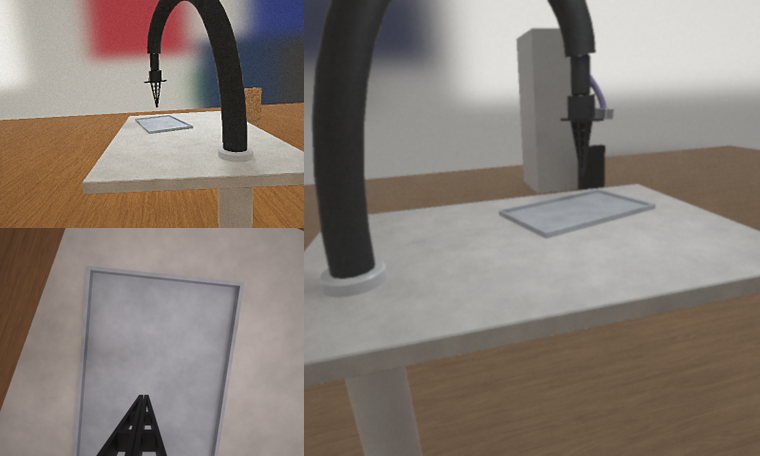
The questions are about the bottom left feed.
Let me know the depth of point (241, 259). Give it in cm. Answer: 18.0 cm
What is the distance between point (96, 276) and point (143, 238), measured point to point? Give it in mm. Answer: 76 mm
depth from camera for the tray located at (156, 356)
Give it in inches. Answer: 7.4 in
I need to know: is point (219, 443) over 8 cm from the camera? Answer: yes
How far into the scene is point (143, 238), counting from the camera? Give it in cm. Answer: 18.1 cm
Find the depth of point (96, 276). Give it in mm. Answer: 182 mm
